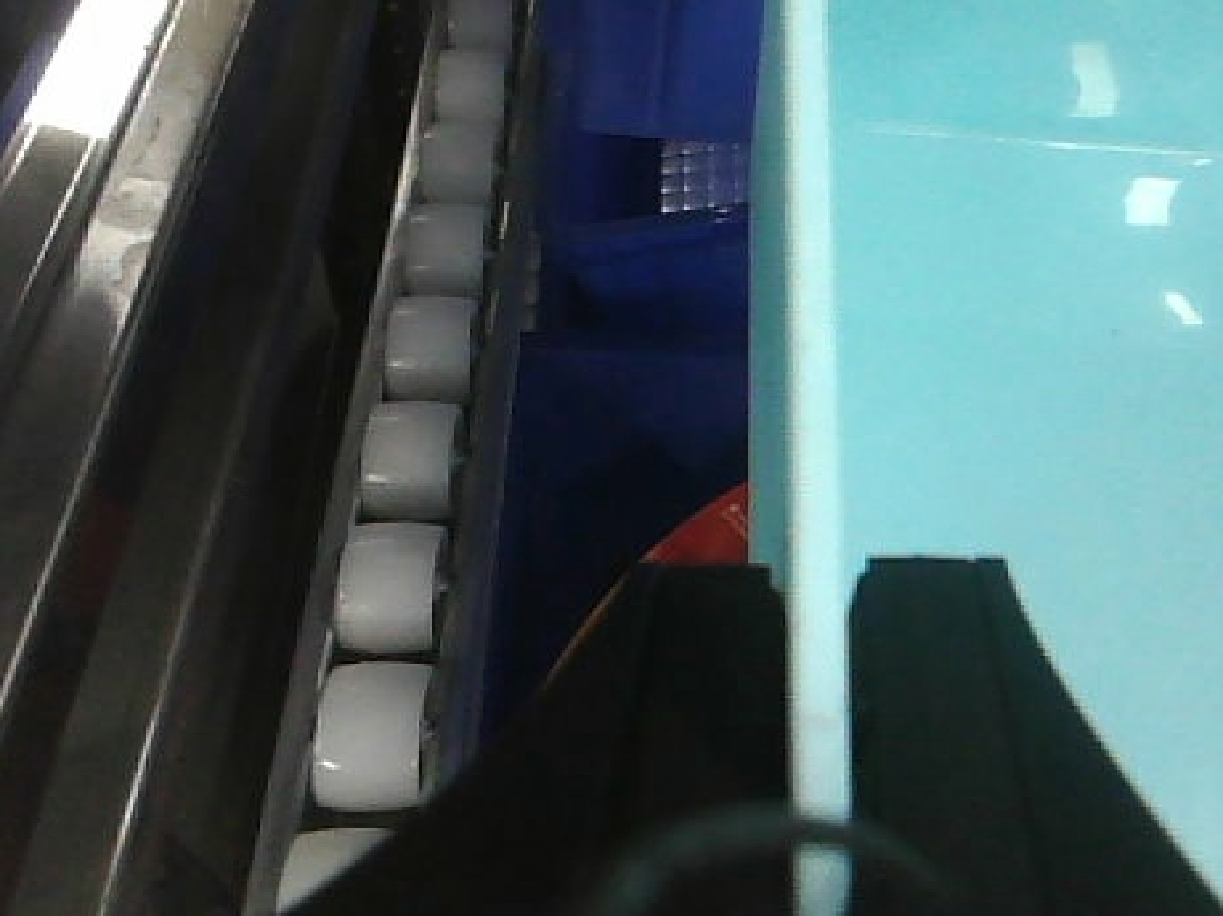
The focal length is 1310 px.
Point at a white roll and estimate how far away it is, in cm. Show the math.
Location: (372, 720)
Edge pixels: (316, 733), (422, 740)
Apparent size = sqrt((422 - 316)^2 + (740 - 733)^2) = 106 px
True size: about 2.5 cm
Distance = focal length * true size / apparent size = 1310 * 2.5 / 106 = 30.9 cm
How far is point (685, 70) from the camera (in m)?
0.434
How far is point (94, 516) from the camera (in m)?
0.324
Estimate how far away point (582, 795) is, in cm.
7.9
